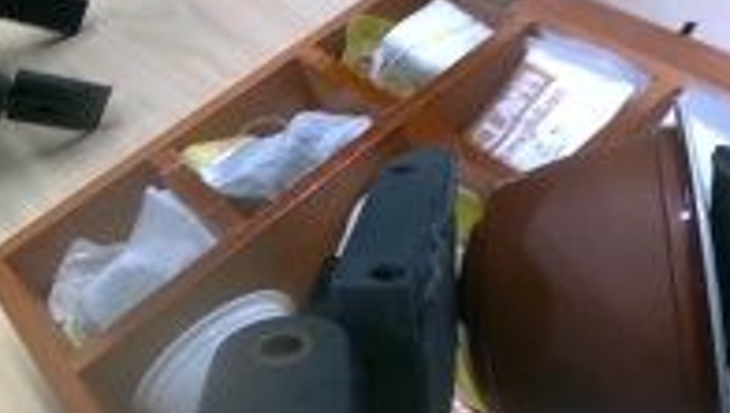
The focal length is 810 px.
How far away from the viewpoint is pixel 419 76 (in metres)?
0.293

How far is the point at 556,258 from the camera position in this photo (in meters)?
0.092

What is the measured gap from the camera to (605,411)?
0.089m

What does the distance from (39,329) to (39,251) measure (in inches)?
1.61

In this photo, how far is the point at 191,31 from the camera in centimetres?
45.0

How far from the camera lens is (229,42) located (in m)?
0.433

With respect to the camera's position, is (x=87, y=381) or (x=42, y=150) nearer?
(x=87, y=381)

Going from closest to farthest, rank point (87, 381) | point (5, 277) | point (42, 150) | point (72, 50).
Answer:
point (87, 381) < point (5, 277) < point (42, 150) < point (72, 50)

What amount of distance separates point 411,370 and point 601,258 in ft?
0.089

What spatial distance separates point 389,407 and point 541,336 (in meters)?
0.023

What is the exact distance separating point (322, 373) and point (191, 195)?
0.214 m

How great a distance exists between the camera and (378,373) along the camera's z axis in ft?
0.250

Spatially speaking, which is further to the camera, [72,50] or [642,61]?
[72,50]

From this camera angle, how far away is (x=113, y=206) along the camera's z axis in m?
0.296

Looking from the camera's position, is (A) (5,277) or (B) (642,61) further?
(A) (5,277)

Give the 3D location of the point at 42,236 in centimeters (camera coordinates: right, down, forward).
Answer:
(-10.2, 0.9, 28.8)

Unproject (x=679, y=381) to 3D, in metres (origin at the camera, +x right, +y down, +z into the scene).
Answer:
(0.033, 0.019, 0.083)

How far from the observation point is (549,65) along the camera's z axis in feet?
0.914

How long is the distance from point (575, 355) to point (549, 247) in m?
0.013

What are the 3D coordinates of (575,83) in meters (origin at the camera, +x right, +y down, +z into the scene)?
(0.072, -0.042, 0.267)

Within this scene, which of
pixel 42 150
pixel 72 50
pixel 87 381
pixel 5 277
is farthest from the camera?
pixel 72 50

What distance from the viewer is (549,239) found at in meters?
0.093

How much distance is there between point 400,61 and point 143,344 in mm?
131
